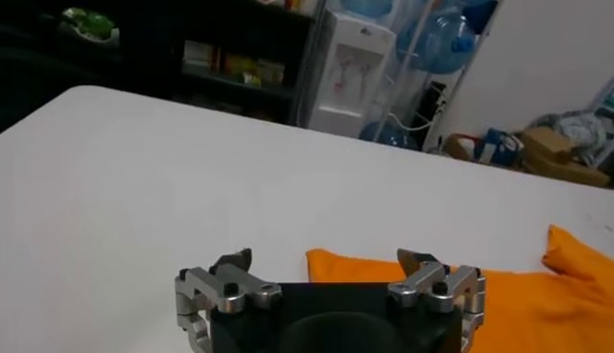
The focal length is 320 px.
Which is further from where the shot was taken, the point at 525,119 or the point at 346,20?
the point at 525,119

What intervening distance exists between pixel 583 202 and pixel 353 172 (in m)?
0.476

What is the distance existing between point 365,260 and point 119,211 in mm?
230

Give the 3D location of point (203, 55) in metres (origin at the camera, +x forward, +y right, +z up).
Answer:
(1.585, -0.521, 0.635)

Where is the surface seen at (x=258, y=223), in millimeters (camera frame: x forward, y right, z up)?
(315, -49, -41)

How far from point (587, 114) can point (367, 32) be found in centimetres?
178.4

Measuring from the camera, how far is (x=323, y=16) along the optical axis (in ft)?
4.849

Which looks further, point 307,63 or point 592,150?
point 592,150

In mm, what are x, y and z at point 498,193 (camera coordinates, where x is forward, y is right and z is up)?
(522, 317, -19)

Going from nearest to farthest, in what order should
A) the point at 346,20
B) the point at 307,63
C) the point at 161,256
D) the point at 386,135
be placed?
the point at 161,256
the point at 346,20
the point at 307,63
the point at 386,135

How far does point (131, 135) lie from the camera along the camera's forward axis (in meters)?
0.377

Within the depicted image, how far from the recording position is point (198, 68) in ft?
5.146

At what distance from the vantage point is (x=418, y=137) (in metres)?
1.855

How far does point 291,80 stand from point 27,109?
3.800 feet

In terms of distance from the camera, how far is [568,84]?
2.079 meters

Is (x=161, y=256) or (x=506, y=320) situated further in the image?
(x=506, y=320)

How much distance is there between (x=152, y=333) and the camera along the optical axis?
0.205m

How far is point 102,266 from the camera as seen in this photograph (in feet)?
0.766

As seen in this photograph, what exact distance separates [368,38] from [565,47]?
4.701 feet

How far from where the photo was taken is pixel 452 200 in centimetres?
45.8

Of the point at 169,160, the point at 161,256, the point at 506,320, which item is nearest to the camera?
the point at 161,256

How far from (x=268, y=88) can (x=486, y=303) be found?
1463 millimetres

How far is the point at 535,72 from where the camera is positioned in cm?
200.2
